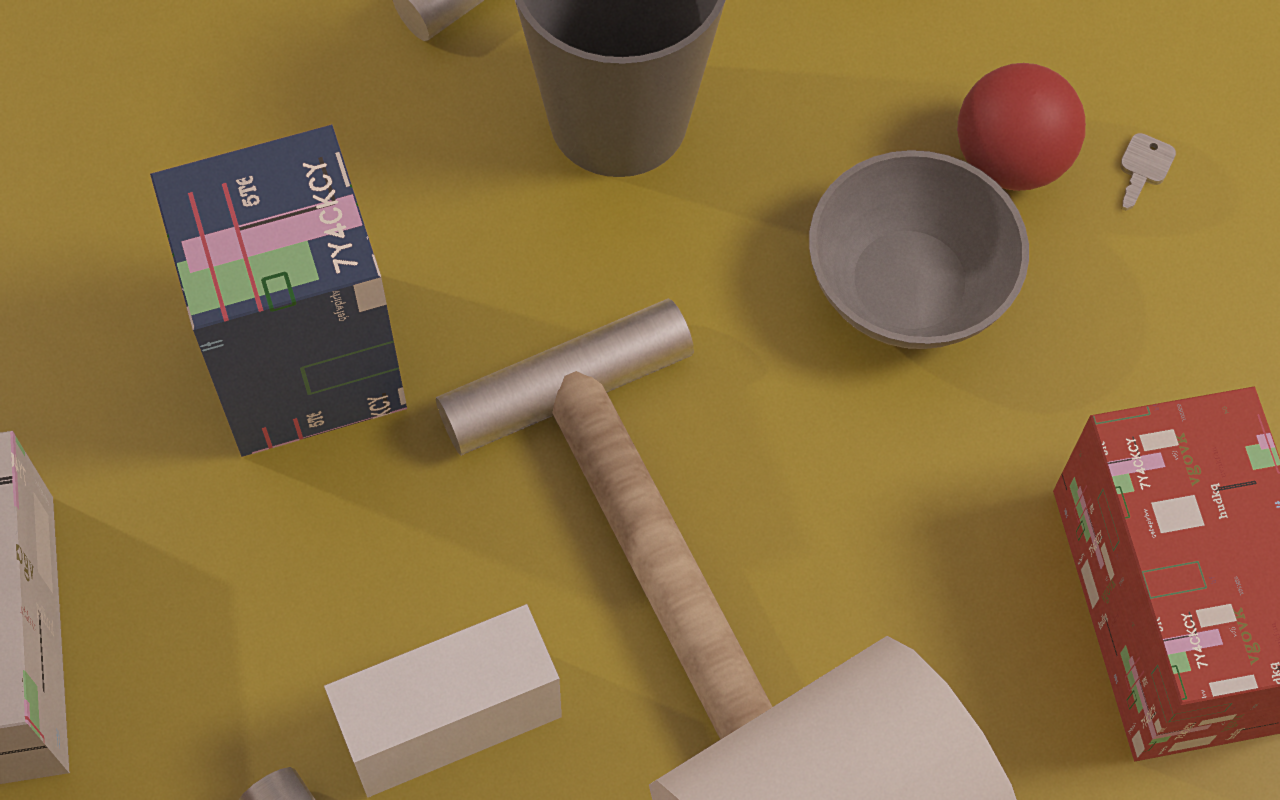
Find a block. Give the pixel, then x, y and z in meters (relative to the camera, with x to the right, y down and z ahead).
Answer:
(446, 700), at (-0.074, 0.115, 0.825)

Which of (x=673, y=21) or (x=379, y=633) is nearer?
(x=379, y=633)

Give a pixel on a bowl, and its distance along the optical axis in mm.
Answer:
[918,249], 966 mm

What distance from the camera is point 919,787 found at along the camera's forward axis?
43.5 centimetres

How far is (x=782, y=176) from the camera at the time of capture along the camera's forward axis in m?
0.986

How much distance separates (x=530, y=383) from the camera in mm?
910

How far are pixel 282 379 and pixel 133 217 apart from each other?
15.0 cm

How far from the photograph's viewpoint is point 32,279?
95.8 centimetres

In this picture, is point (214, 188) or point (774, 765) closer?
point (774, 765)

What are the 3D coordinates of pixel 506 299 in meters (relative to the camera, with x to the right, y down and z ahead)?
(-0.059, -0.045, 0.957)

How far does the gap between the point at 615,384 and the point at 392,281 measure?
116 mm

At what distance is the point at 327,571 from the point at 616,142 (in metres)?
0.226

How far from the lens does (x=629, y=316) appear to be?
0.930m

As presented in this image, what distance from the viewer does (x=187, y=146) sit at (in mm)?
988

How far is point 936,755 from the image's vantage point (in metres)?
0.437

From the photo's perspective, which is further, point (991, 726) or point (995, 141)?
point (995, 141)

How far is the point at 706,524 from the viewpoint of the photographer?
35.94 inches

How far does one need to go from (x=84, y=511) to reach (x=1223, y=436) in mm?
470

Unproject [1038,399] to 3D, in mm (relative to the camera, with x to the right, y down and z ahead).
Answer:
(174, 0, 940)
